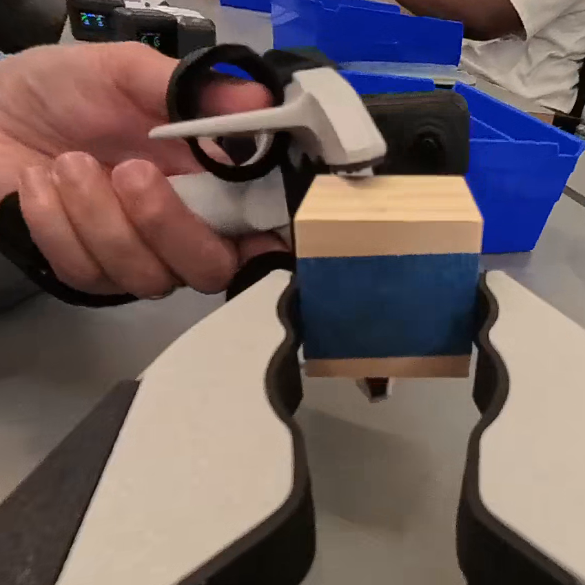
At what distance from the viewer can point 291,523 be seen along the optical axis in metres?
0.07

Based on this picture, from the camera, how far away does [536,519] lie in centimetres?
6.4

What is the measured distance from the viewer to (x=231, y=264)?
0.22 meters

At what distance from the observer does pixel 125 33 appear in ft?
2.67
